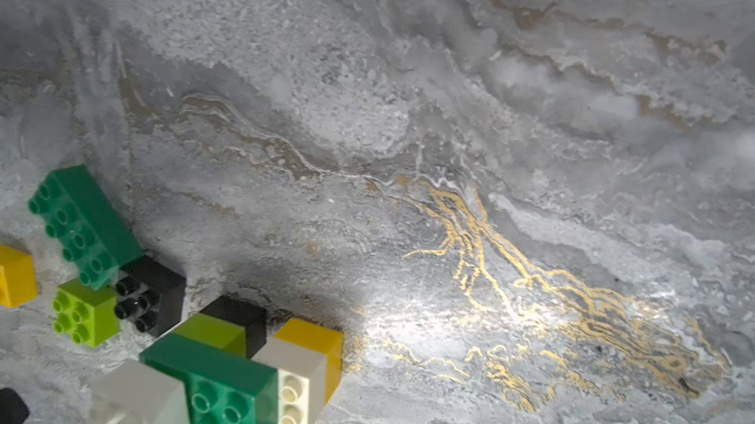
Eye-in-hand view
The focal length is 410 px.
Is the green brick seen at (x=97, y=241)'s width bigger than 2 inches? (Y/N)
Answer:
N
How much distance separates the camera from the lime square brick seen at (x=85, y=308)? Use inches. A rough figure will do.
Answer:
10 inches
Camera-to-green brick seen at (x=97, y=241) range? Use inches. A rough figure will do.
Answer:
9 inches
